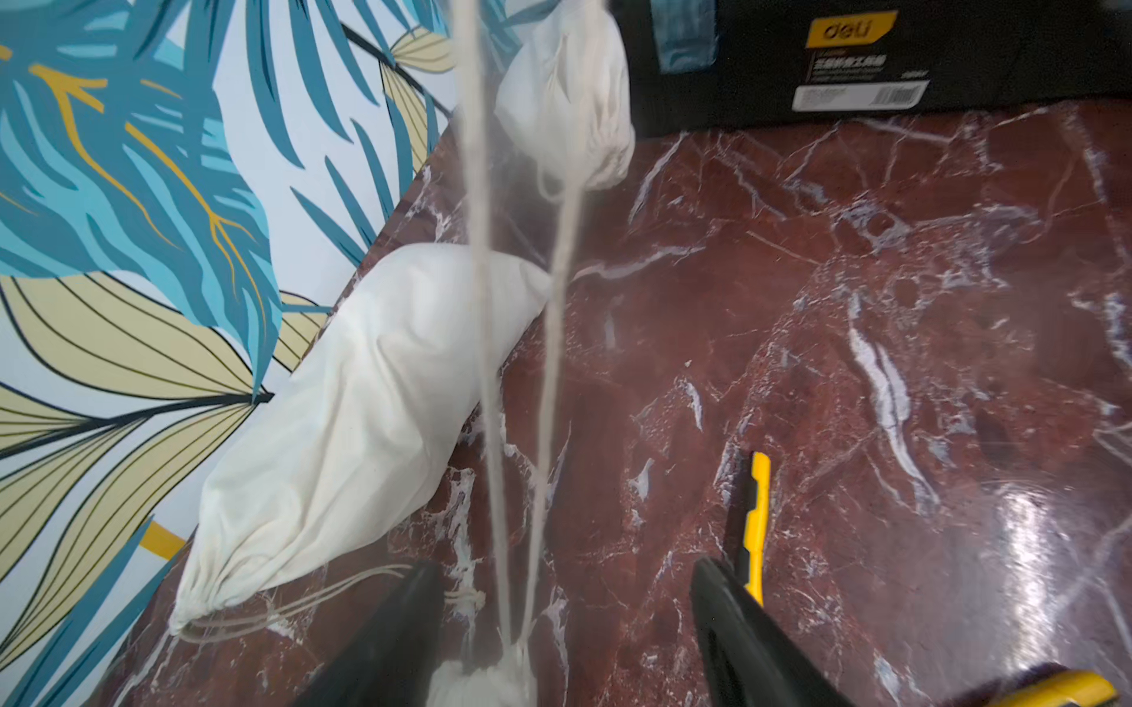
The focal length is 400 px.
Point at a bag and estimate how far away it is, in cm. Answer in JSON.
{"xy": [336, 462], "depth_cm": 22.6}
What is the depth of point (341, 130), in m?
0.466
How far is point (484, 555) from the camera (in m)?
0.278
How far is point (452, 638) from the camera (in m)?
0.261
